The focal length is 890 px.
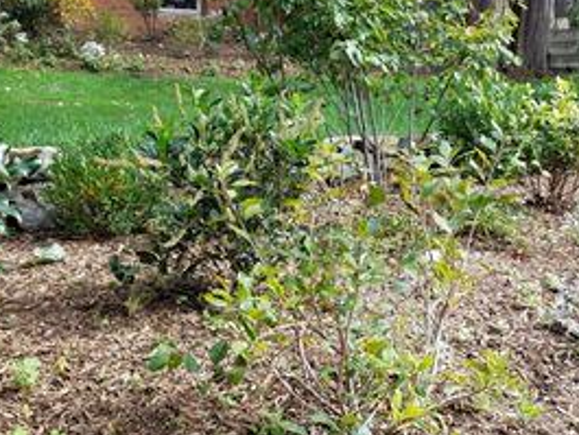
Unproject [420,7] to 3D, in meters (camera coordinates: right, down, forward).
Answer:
(0.62, -1.00, 4.17)

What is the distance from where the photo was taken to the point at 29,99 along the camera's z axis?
26.0ft

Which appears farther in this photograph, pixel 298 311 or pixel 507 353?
pixel 507 353

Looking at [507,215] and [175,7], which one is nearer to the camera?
[507,215]

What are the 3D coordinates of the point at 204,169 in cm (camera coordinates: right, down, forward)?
(-27, -15, 288)

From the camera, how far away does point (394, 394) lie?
6.67 feet

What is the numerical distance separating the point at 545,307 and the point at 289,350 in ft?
3.50

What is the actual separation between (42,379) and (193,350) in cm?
42

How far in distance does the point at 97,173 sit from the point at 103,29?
8601 millimetres

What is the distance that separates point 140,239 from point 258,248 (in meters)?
1.35

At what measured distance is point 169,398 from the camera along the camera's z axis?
8.01ft

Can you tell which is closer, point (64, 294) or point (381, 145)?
point (64, 294)

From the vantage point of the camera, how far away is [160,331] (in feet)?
9.50

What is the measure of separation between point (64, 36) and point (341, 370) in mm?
9855

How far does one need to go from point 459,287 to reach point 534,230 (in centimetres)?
207

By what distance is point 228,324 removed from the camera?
9.22ft

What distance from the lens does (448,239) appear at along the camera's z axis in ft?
7.49

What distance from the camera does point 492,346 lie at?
9.34 ft

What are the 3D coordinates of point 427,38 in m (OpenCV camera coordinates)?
(0.65, -0.84, 4.12)

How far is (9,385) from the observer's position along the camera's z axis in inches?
101

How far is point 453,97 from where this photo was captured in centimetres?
447

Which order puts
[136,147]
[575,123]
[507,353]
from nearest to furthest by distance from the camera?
[507,353], [136,147], [575,123]

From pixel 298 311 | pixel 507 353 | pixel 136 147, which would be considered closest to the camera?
pixel 298 311
